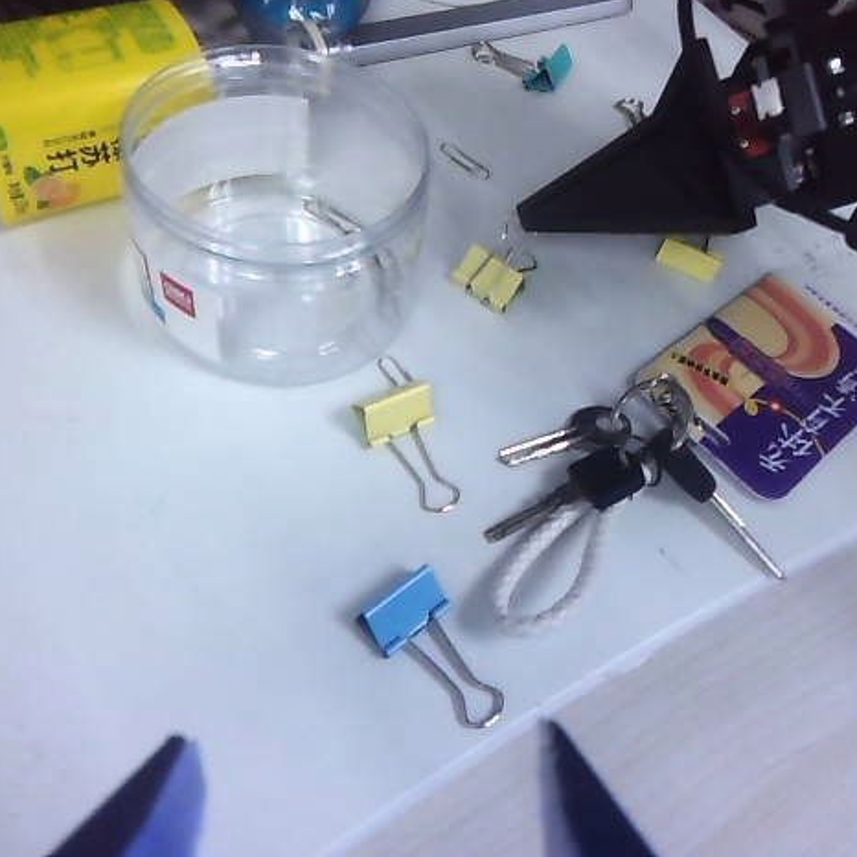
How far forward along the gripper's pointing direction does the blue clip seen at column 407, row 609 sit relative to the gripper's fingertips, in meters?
0.125 m.
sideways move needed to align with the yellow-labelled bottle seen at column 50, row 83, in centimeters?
Left: 12.7 cm.
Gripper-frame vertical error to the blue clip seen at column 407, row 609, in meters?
Down: 0.092 m.
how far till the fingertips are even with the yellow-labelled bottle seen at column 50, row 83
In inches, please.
9.2 in.
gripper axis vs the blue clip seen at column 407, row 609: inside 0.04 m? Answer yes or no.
No.
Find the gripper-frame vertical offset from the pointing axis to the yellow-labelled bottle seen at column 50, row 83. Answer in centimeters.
Up: 4.1 cm.
